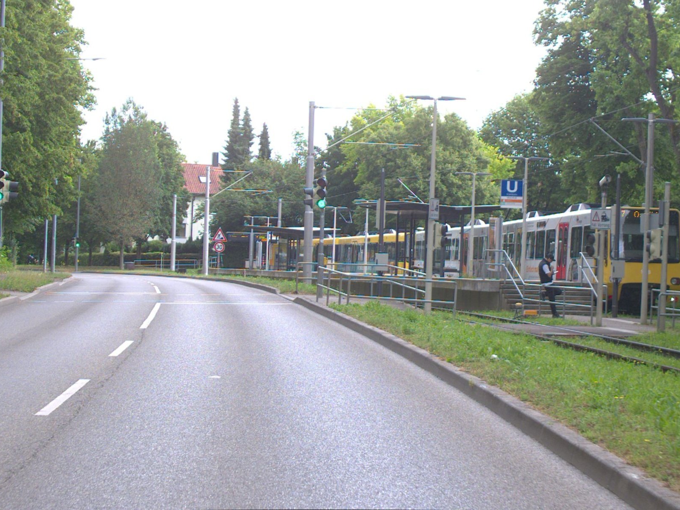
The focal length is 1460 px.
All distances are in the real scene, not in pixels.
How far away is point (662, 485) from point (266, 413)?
489cm

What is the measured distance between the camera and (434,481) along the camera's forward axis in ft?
29.8

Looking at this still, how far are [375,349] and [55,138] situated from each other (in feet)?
109

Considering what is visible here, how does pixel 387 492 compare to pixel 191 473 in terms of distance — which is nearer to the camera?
pixel 387 492

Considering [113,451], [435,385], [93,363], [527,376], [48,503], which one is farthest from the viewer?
[93,363]

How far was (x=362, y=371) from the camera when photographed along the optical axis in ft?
54.0

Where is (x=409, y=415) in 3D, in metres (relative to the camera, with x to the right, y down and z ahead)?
(0.60, 1.37, 12.55)

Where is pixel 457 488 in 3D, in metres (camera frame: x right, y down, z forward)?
(0.71, 1.41, 8.90)

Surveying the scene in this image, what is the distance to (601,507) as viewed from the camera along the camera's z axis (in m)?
8.36

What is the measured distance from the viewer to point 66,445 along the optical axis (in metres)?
10.7

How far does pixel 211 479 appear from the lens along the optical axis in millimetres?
9154

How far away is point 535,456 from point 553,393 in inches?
98.9

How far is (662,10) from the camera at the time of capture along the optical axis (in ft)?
202

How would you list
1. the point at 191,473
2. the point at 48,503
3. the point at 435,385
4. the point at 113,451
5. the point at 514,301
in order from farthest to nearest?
the point at 514,301, the point at 435,385, the point at 113,451, the point at 191,473, the point at 48,503

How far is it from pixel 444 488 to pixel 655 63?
56260 mm

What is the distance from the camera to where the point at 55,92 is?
171 feet

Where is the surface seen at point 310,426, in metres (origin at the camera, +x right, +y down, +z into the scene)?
(-0.24, 1.37, 11.71)

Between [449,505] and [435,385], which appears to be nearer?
[449,505]

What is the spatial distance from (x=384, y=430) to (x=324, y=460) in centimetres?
184

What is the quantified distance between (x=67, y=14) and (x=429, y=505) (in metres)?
53.1

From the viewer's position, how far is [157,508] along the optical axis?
8230 millimetres

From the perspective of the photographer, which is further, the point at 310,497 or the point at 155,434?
the point at 155,434

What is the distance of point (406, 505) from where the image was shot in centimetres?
836
